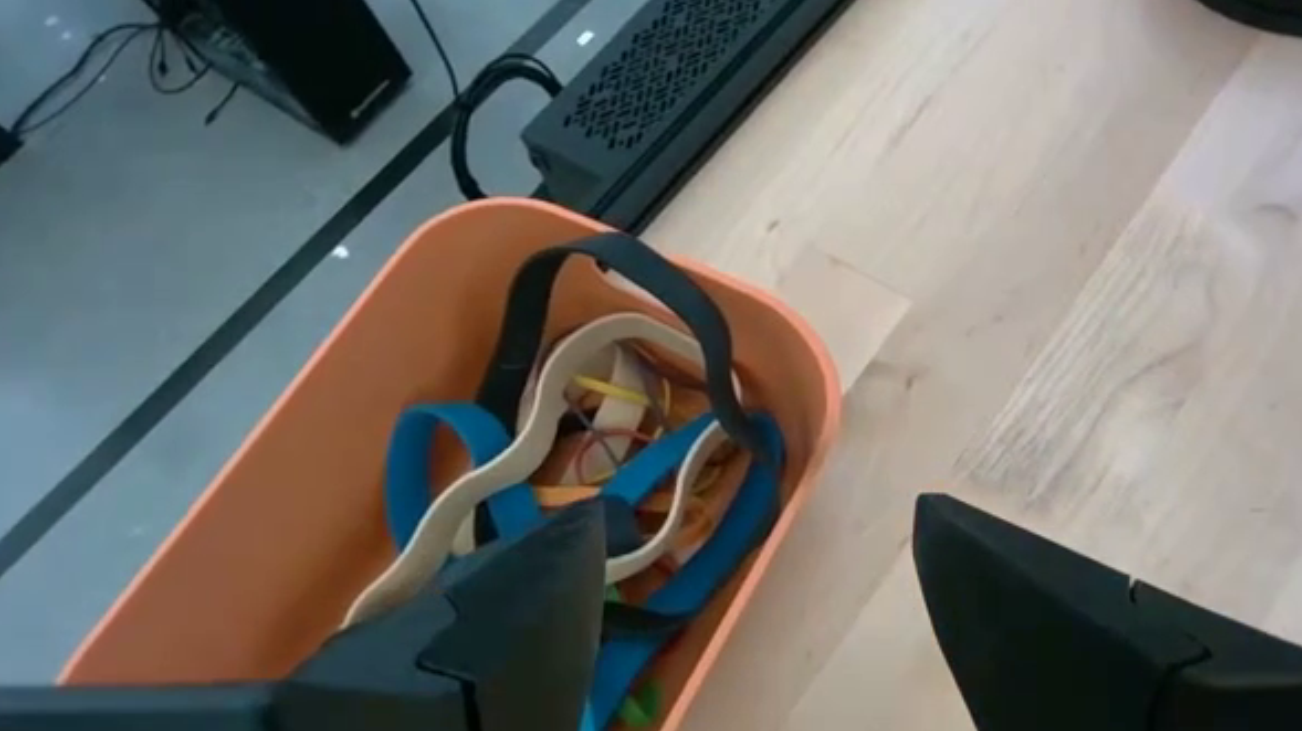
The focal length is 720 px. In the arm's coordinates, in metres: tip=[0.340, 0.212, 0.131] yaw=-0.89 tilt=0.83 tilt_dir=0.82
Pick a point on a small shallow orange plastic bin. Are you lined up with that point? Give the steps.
Small shallow orange plastic bin: pixel (286, 467)
Spot straight below the gripper: (785, 641)
Offset right in the picture ≈ -0.146 m
Offset up in the picture ≈ 0.045 m
Picture right, in the arm's axes = (cos(yaw), sin(yaw)) = (cos(-0.89), sin(-0.89)) = (0.629, -0.777)
Picture up, in the arm's axes = (-sin(yaw), cos(yaw)) = (0.777, 0.629)
Move = offset right · picture right + offset up · picture up = -0.146 · (0.629, -0.777) + 0.045 · (0.777, 0.629) = (-0.057, 0.142) m
New position = tip + move = (0.340, 0.212) + (-0.057, 0.142) = (0.283, 0.354) m
Distance to move = √((-0.057)² + 0.142²) = 0.153 m
Lined up (within 0.02 m)? 0.153 ≥ 0.02, so no
